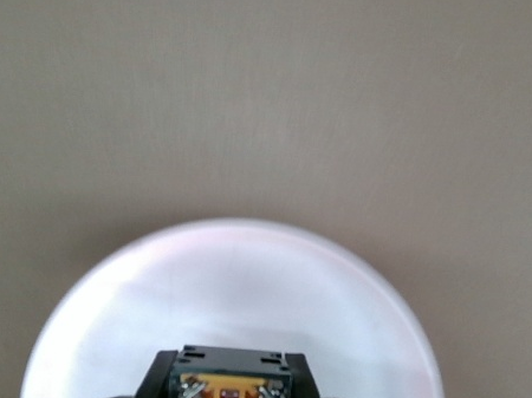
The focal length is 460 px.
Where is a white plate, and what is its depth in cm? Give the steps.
Position in the image: (227, 282)
Edges: (46, 324), (419, 325)
Size in pixels = sqrt((419 - 46)^2 + (325 - 324)^2) = 373 px
True size: about 16.3 cm
Distance from the camera = focal length * true size / size in pixels = 460 * 16.3 / 373 = 20.1 cm
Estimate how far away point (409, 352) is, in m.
0.203
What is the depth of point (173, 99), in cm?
21.0
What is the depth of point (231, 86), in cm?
21.0
